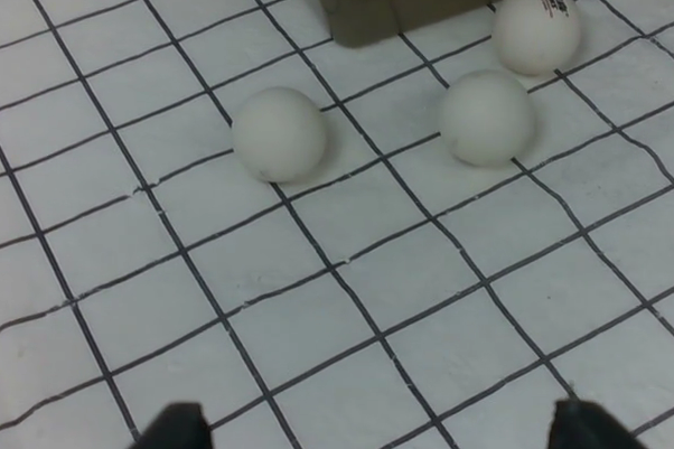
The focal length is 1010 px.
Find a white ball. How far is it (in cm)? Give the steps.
Location: (279, 125)
Endpoints: (279, 86), (279, 181)
Span in pixels = 181 - 86 = 95 px
Real span: about 4.0 cm
Depth = focal length * real span / span in pixels = 1010 * 4.0 / 95 = 42.5 cm
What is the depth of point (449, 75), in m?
0.471
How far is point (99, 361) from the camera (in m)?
0.385
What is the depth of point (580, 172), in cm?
43.1
